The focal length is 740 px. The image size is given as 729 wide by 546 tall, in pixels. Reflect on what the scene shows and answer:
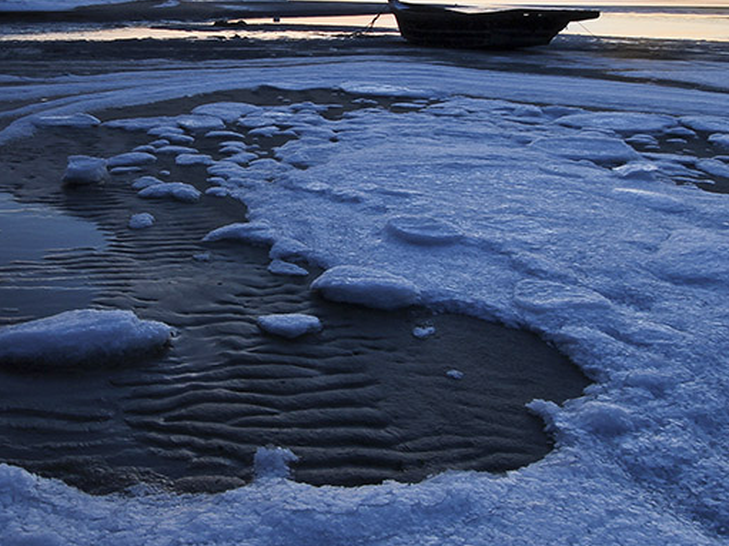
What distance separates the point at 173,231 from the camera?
4.89 metres

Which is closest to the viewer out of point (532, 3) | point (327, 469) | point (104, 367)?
point (327, 469)

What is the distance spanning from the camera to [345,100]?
10.7m

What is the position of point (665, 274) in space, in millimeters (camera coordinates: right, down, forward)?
(1660, 21, 4438)

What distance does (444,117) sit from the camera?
937 cm

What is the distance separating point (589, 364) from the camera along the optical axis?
3.42m

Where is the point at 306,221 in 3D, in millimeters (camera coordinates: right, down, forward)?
(-418, -350, 5120)

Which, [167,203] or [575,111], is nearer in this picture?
[167,203]

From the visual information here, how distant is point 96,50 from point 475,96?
9.63 meters

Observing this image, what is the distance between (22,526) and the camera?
1.99m

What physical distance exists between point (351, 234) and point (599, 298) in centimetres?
161

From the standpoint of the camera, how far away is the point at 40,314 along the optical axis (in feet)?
11.5

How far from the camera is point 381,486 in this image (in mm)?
2408

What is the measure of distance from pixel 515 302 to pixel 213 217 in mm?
2316

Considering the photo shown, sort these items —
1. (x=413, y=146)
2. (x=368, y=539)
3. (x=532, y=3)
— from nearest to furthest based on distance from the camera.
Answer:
1. (x=368, y=539)
2. (x=413, y=146)
3. (x=532, y=3)

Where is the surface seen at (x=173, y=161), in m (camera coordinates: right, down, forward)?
(-1.79, -1.04, 6.78)

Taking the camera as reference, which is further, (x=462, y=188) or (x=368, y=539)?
(x=462, y=188)

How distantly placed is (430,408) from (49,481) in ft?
4.88

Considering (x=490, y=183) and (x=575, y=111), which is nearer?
(x=490, y=183)

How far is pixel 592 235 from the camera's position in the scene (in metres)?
5.03

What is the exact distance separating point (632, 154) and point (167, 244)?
490cm

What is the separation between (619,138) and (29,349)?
6.91 m

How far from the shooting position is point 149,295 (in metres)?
3.86
